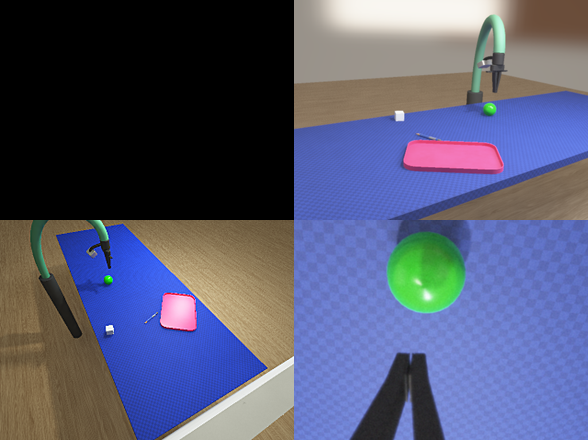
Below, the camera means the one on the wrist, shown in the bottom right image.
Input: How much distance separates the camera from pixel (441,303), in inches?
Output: 6.6 in
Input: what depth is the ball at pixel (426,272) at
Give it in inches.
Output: 6.0 in
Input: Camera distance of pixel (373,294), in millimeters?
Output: 218 mm
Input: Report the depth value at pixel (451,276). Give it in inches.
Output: 6.2 in
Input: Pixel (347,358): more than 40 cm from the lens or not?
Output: no
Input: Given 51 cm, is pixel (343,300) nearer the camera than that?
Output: yes
